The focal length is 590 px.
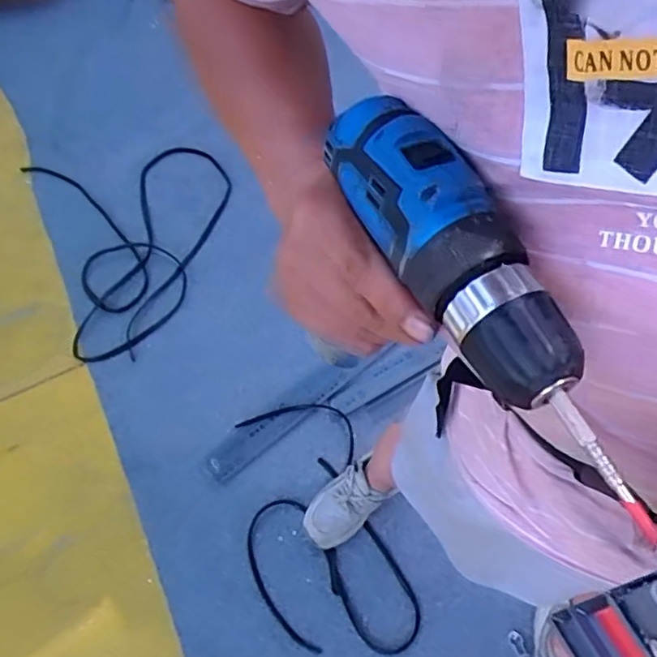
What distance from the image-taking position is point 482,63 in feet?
0.714

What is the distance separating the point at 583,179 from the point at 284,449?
3.807 ft

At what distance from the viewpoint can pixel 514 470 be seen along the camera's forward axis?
1.286ft

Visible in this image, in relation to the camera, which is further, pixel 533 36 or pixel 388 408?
pixel 388 408

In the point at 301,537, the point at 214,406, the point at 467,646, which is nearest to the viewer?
the point at 467,646

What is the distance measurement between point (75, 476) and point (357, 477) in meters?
0.664

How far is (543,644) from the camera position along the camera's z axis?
1024mm

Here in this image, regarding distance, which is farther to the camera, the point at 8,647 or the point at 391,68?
the point at 8,647

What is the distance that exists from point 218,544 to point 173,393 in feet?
1.205

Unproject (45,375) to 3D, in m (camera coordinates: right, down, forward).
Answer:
(-0.629, 0.106, 1.318)

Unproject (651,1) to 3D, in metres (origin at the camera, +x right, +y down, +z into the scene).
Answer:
(0.093, -0.094, 0.170)

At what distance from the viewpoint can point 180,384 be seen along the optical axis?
4.566 feet

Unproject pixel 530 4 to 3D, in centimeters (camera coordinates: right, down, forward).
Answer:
(6.5, -10.5, 19.2)

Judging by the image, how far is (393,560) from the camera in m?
1.181

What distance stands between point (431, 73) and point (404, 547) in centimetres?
110.3

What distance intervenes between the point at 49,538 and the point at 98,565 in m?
0.115

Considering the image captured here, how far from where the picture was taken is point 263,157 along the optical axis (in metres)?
0.373

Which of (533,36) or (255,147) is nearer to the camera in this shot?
(533,36)

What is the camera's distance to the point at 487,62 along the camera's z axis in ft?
0.709

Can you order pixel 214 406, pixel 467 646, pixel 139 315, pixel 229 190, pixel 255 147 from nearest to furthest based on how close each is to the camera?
1. pixel 255 147
2. pixel 467 646
3. pixel 214 406
4. pixel 139 315
5. pixel 229 190

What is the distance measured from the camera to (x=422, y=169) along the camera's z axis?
23.9cm

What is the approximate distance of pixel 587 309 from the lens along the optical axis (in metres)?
0.243

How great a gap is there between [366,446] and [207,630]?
48.2 centimetres
